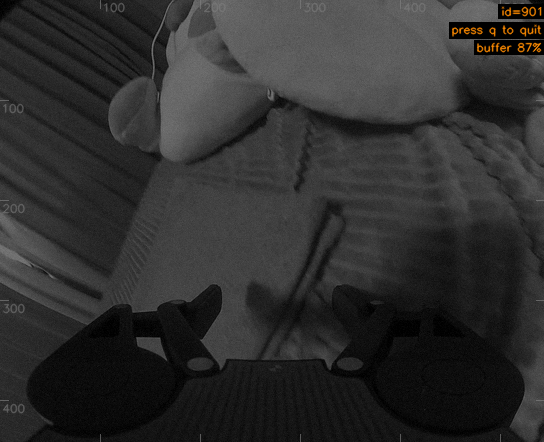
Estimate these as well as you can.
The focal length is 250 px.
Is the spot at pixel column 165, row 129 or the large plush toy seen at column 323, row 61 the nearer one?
the large plush toy seen at column 323, row 61
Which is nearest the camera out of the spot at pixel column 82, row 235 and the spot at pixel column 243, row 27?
the spot at pixel column 243, row 27
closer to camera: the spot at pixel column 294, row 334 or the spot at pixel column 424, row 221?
the spot at pixel column 424, row 221
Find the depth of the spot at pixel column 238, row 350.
around 15.9cm
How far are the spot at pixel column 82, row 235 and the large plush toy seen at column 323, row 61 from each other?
around 134.4cm
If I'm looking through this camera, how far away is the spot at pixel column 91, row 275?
around 105.0cm
